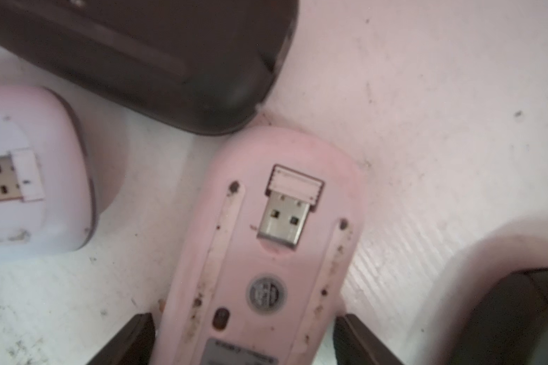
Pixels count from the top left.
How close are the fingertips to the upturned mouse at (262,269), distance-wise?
Around 3.7 cm to the upturned mouse at (262,269).
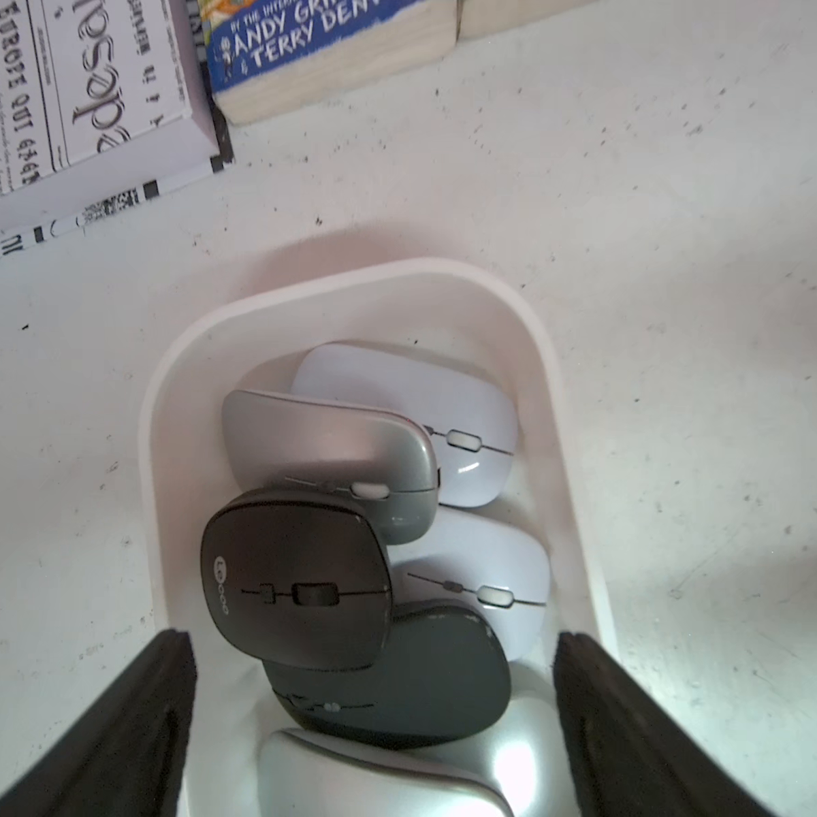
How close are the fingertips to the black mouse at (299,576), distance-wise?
Around 7.3 cm to the black mouse at (299,576).
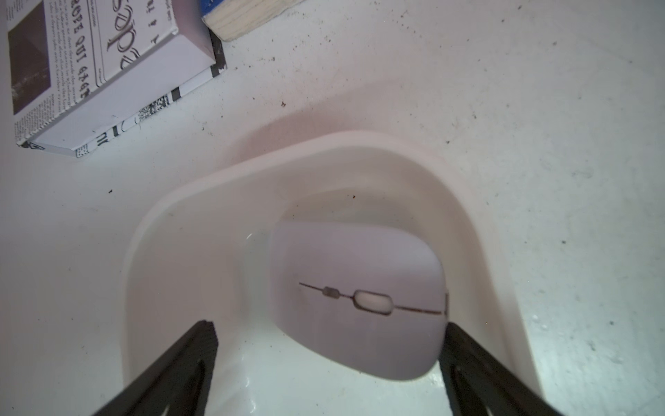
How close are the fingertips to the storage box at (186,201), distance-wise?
Around 8.7 cm to the storage box at (186,201).
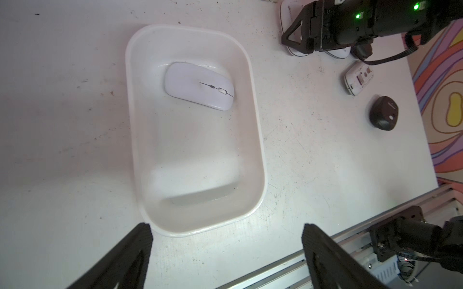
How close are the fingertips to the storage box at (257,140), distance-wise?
Around 15.3 cm to the storage box at (257,140).
